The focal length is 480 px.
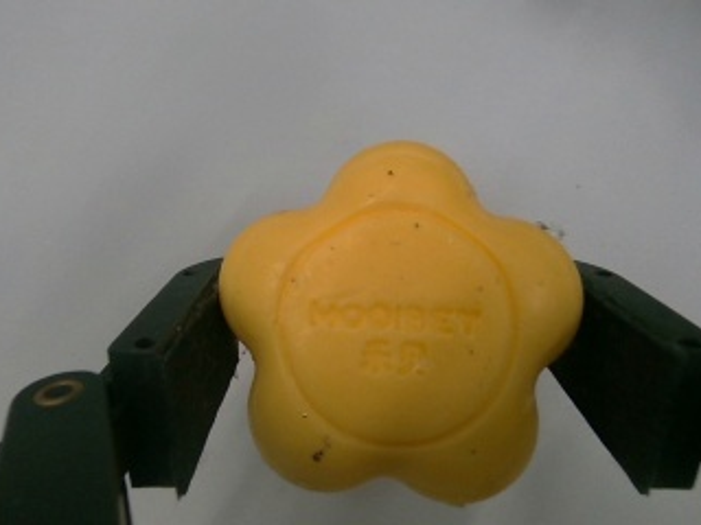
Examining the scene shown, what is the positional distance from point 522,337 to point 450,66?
0.374 ft

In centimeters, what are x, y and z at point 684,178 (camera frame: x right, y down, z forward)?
(9.8, -2.5, 14.1)

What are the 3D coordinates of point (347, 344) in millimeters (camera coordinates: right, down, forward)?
(-1, 12, 67)

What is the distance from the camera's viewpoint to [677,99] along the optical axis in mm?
148

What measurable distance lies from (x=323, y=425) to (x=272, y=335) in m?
0.015

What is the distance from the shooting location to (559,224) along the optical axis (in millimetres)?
140

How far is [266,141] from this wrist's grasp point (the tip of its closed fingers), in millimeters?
69

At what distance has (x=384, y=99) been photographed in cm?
15.3

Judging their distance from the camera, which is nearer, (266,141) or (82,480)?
(82,480)

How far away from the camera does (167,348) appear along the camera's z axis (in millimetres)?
67

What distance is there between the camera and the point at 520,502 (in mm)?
122

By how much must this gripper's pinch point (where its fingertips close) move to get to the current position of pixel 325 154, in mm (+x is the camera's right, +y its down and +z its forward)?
(-15, -42, 36)

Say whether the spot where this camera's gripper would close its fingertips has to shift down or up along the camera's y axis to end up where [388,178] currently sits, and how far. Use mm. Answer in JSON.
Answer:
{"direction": "up", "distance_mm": 20}

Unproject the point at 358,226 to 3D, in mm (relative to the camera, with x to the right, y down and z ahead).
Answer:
(1, -5, 68)

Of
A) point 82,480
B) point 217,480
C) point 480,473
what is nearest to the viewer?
point 82,480

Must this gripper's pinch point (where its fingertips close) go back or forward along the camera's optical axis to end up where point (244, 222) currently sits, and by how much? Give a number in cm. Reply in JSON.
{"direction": "forward", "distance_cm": 3.2}

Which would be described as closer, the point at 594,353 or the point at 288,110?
the point at 594,353

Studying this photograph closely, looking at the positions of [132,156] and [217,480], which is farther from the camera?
[132,156]

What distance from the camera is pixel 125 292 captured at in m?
0.142

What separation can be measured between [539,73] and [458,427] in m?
0.127

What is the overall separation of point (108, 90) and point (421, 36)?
0.354 ft

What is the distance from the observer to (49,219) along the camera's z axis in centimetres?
14.9

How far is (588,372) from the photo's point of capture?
3.36 inches

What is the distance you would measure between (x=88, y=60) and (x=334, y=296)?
152 mm

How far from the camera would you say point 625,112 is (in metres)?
0.148

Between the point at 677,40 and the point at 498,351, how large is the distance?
0.145 m

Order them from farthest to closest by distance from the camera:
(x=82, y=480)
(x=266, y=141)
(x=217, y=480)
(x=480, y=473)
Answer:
(x=266, y=141) → (x=217, y=480) → (x=480, y=473) → (x=82, y=480)
